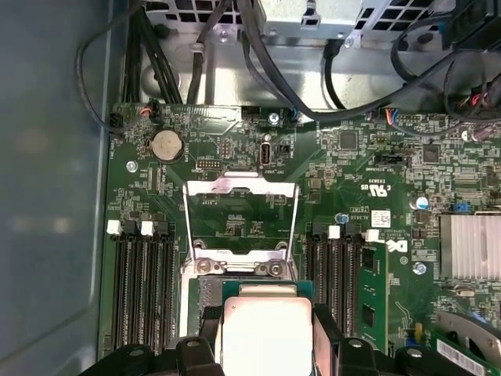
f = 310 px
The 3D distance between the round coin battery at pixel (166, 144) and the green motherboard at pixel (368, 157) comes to 136 millimeters.
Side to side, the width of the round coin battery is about 21 millimeters.
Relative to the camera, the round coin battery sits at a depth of 204 millimeters.
